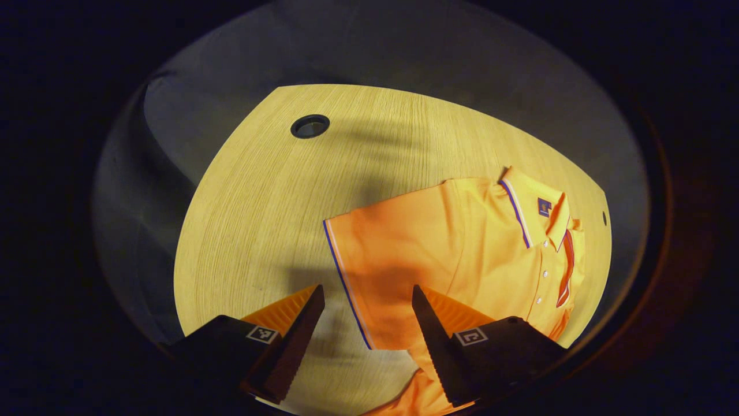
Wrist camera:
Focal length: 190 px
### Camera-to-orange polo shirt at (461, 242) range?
Approximately 169 millimetres.

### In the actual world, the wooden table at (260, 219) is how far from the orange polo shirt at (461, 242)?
Roughly 215 millimetres in a straight line.

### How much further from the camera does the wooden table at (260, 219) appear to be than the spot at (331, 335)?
By about 37 millimetres.

